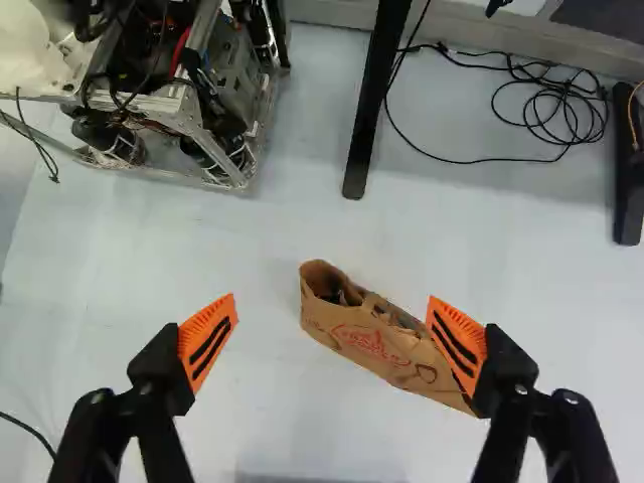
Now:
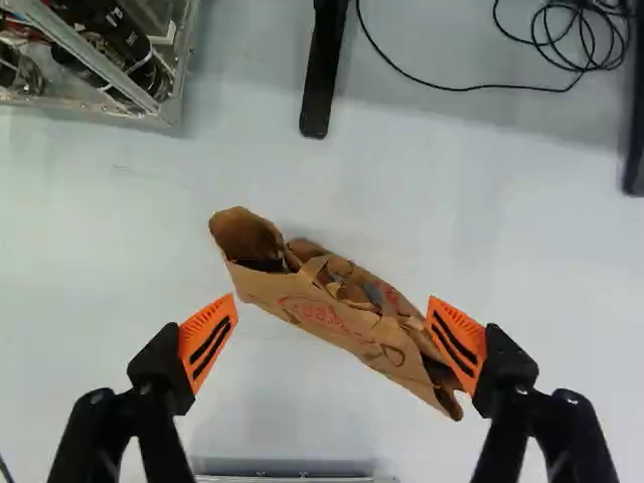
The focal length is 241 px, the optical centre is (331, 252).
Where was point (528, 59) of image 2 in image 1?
[522, 138]
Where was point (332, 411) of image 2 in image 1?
[366, 433]
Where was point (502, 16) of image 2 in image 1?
[499, 106]
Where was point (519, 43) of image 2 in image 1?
[514, 126]
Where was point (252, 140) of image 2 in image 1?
[305, 201]
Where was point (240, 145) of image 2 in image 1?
[296, 205]
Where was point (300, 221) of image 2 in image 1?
[341, 264]
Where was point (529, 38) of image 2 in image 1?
[522, 122]
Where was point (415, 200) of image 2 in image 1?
[434, 249]
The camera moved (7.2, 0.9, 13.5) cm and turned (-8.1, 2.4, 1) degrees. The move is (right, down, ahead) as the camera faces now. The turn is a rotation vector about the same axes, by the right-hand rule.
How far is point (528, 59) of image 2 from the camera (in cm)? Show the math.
In image 1: (522, 138)
Lens distortion: too large to triangulate
Depth by eye ~ 57.9 cm
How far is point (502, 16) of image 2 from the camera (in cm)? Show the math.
In image 1: (499, 106)
Lens distortion: too large to triangulate
Depth by eye ~ 57.2 cm
